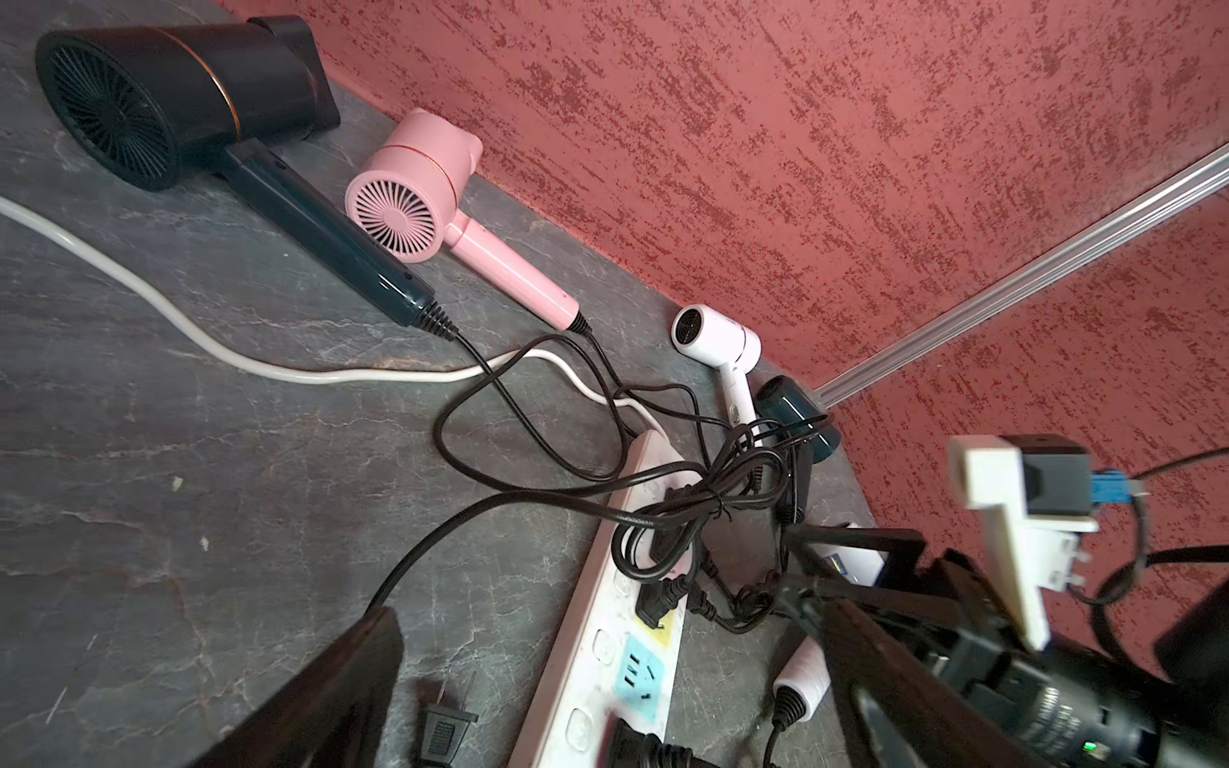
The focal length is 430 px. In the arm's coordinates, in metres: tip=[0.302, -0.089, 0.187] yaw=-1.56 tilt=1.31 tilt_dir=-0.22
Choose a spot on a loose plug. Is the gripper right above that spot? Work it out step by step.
Loose plug: pixel (442, 720)
Where the gripper would land: (360, 723)
Gap right in the picture ≈ 0.032 m
Gap up in the picture ≈ 0.002 m
Picture right, in the arm's axes = (cos(yaw), sin(yaw)) = (cos(-1.56), sin(-1.56)) = (0.011, -1.000)
Picture up, in the arm's axes = (-sin(yaw), cos(yaw)) = (1.000, 0.011)
Move = gap right * picture right + gap up * picture up = 0.032 * (0.011, -1.000) + 0.002 * (1.000, 0.011) = (0.002, -0.032) m
New position = tip + move = (0.302, -0.089) + (0.002, -0.032) = (0.304, -0.121) m
Distance to move = sqrt(0.002^2 + (-0.032)^2) = 0.032 m
Lined up (within 0.02 m)? 0.032 >= 0.02, so no
